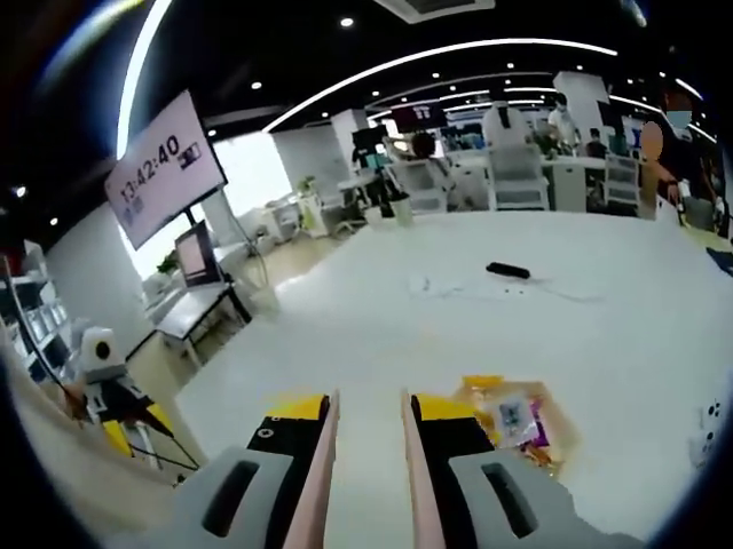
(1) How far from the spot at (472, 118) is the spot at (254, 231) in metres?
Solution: It comes to 5.76 metres.
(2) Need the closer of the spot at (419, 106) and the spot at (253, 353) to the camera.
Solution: It's the spot at (253, 353).
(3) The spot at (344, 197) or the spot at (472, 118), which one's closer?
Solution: The spot at (344, 197) is nearer the lens.
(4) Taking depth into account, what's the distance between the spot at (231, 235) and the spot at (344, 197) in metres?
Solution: It comes to 2.40 metres.
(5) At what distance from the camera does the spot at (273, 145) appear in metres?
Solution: 4.57 metres or so.
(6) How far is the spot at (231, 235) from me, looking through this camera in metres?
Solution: It's roughly 4.15 metres from the lens.
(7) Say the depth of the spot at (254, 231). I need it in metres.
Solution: Looks like 4.55 metres.
